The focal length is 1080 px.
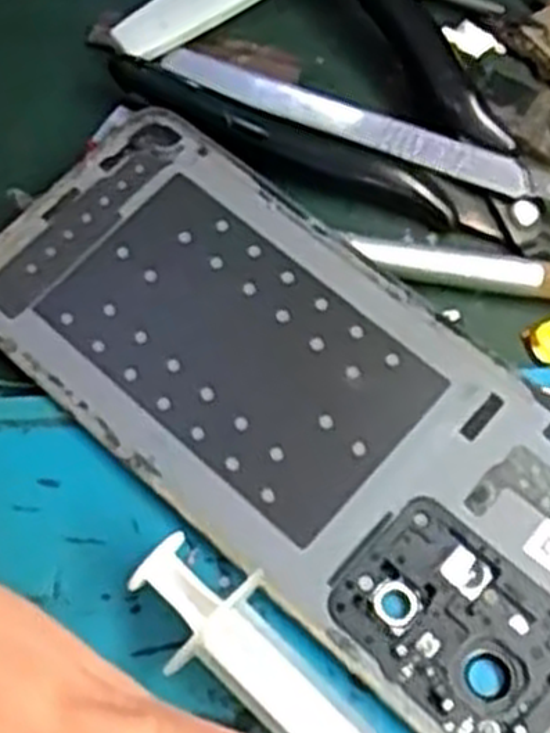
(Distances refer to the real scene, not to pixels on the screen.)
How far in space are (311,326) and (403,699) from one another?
0.259 ft

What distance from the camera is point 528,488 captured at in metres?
0.230

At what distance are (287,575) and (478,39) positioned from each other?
0.510ft

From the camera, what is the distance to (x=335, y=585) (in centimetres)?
22.0

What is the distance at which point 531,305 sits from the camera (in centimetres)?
25.8

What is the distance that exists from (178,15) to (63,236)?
7.1 cm

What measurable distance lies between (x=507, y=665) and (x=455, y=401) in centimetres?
5.4

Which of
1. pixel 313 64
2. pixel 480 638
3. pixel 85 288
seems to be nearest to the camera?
pixel 480 638

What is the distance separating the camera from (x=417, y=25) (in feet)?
0.943

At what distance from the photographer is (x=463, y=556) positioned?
225 mm

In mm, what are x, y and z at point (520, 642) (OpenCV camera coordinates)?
(47, 53, 218)

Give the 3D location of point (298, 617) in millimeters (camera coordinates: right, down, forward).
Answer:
(4, 49, 216)

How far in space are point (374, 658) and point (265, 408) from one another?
0.055 meters

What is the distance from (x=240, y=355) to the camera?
0.236m

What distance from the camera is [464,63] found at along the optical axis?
0.286 m

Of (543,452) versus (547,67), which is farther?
(547,67)

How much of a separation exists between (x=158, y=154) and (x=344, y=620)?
0.372 feet

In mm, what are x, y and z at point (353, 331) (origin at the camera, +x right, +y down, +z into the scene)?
(17, -8, 239)

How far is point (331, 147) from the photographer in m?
0.265

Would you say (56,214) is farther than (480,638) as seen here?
Yes

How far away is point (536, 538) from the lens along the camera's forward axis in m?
0.226

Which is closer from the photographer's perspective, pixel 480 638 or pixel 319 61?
pixel 480 638

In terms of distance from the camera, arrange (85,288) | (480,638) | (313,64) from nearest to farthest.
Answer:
1. (480,638)
2. (85,288)
3. (313,64)
